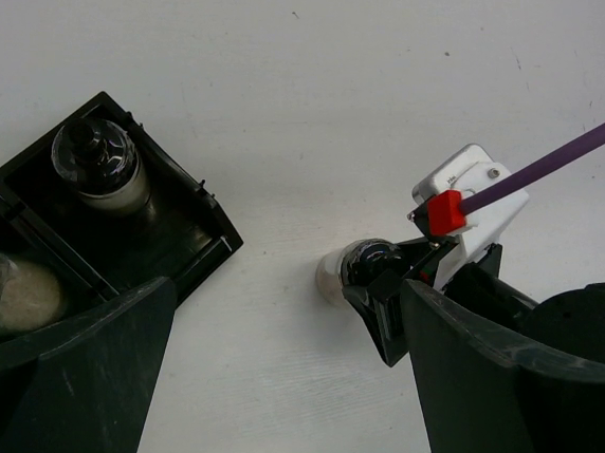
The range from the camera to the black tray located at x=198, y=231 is 42.6 centimetres.
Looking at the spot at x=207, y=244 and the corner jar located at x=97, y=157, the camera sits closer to the corner jar located at x=97, y=157.
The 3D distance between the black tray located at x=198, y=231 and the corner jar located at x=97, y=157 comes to 14.1 centimetres.
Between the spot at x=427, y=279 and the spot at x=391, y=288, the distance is 2.3 centimetres.
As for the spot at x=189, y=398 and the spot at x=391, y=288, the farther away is the spot at x=189, y=398.
